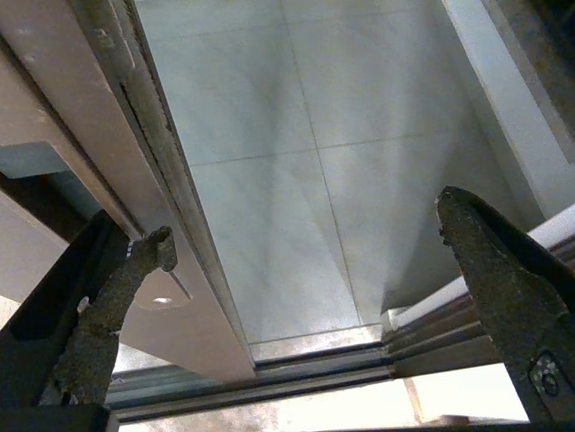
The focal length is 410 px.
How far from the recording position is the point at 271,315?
1.09 metres

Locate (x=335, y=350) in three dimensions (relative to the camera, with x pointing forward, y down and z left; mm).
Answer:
(1071, 356, -126)

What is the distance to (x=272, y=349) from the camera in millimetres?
1054

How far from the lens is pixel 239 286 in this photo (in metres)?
1.10

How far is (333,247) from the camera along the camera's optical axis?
1.16m

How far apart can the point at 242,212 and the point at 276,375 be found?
455 mm

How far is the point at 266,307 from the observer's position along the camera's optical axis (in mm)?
1099

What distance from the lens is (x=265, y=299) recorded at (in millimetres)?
1106

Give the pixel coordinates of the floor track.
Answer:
(321,368)

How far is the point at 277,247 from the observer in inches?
45.15

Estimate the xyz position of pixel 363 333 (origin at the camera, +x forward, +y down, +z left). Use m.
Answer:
(1.095, 0.315, -0.206)

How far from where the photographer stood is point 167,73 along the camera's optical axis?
129.0 cm
